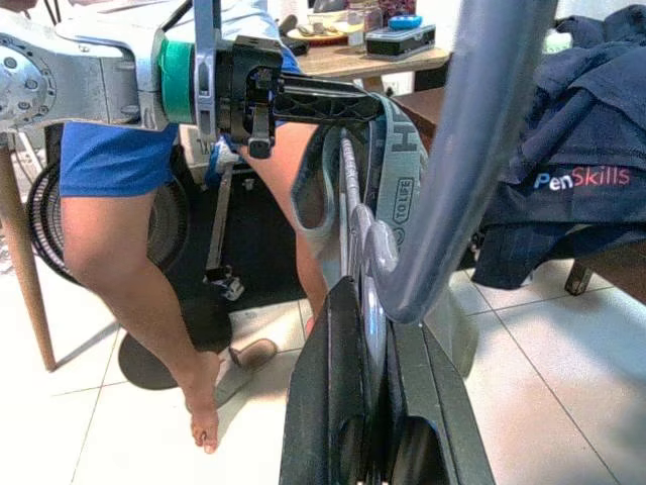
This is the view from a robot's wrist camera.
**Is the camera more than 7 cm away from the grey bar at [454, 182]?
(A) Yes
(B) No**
B

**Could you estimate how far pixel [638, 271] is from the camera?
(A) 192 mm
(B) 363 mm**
B

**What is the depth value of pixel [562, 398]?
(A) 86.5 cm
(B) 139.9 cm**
A

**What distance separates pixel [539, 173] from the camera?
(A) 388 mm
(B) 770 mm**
A

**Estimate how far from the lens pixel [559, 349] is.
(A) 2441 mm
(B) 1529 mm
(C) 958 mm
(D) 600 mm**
C

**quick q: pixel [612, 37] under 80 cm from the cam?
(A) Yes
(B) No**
A

